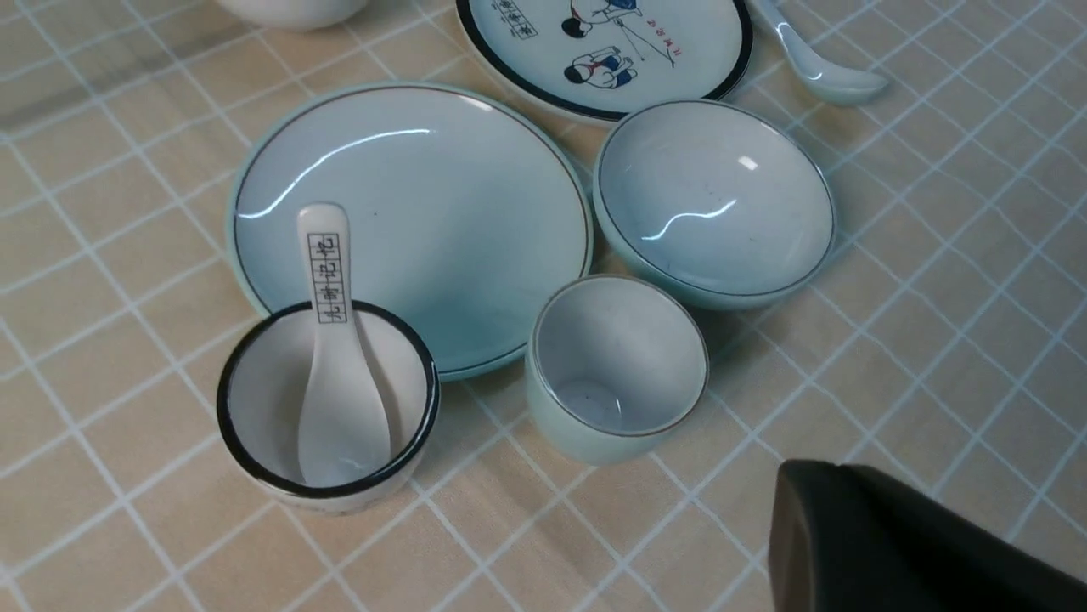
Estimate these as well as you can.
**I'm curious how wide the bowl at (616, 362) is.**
about 7 centimetres

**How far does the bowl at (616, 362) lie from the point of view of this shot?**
about 36 centimetres

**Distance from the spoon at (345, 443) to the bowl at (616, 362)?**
about 13 centimetres

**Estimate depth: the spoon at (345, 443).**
about 32 centimetres

